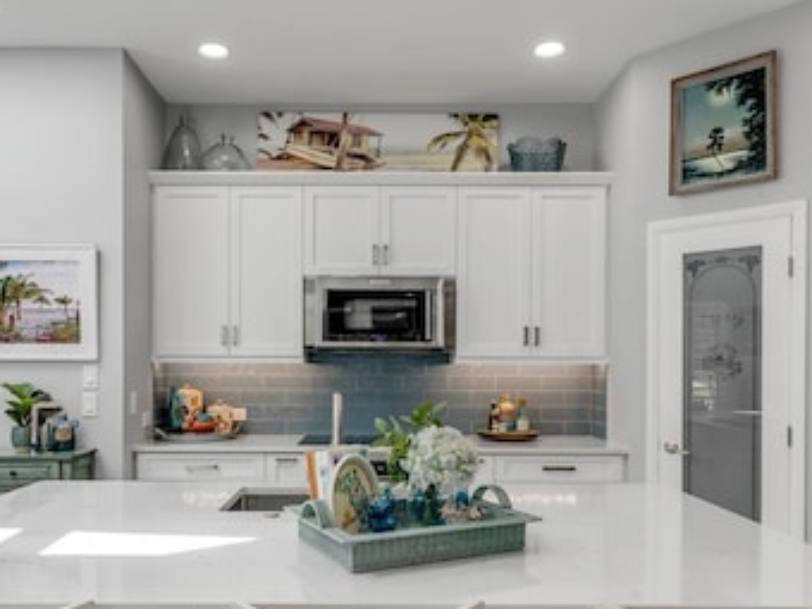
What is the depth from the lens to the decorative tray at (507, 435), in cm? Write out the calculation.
Edges: (477, 435), (539, 435)
Real size across the line of sight ~ 35.8 cm
Size in pixels = 539 - 477 = 62 px
Focal length ~ 780 px
Distance = focal length * real size / size in pixels = 780 * 35.8 / 62 = 450.4 cm
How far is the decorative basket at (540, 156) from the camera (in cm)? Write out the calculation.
Edges: (507, 154), (566, 154)
Real size across the line of sight ~ 34.9 cm
Size in pixels = 566 - 507 = 59 px
Distance = focal length * real size / size in pixels = 780 * 34.9 / 59 = 461.4 cm
